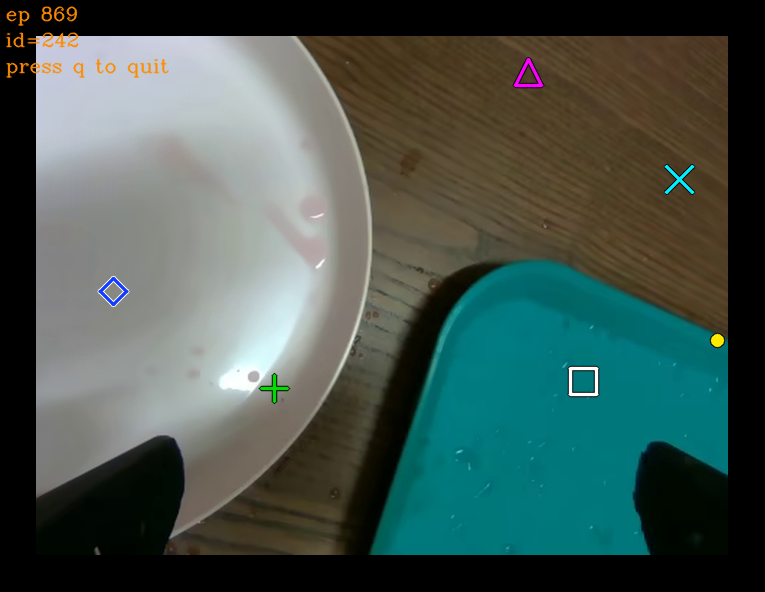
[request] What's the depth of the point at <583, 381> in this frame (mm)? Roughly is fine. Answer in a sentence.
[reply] By my estimate, the point at <583, 381> is 214 mm from the camera.
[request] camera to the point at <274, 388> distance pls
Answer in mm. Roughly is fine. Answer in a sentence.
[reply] The distance from the camera to the point at <274, 388> is 164 mm.
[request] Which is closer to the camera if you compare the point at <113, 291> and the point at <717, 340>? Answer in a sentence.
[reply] Of the point at <113, 291> and the point at <717, 340>, the camera is closer to the point at <113, 291>.
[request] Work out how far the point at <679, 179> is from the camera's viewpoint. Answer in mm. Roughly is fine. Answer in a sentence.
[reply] Looking through the camera, the point at <679, 179> is about 245 mm away.
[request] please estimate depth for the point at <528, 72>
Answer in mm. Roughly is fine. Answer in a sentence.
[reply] The distance between the lens and the point at <528, 72> is 218 mm.
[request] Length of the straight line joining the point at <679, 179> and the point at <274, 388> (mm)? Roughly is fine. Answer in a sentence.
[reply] The straight-line distance between the point at <679, 179> and the point at <274, 388> is 236 mm.
